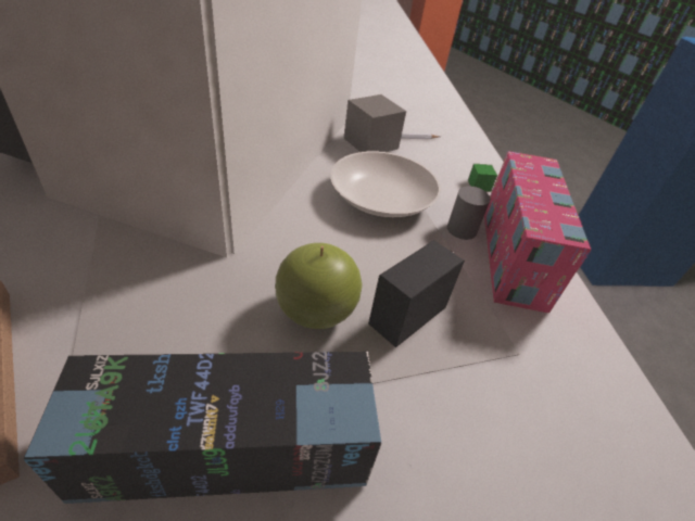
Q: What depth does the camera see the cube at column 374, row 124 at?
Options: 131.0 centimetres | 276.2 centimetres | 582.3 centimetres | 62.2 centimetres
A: 62.2 centimetres
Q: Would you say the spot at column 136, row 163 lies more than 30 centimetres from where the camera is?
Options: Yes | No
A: Yes
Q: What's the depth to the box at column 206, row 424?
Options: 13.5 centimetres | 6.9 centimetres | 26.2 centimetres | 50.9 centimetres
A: 26.2 centimetres
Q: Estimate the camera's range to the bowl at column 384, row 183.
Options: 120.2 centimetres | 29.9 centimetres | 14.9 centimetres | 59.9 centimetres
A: 59.9 centimetres
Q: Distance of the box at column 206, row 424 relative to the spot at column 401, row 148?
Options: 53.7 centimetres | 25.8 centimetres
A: 53.7 centimetres
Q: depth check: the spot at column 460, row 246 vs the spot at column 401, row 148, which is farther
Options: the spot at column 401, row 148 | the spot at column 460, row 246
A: the spot at column 401, row 148
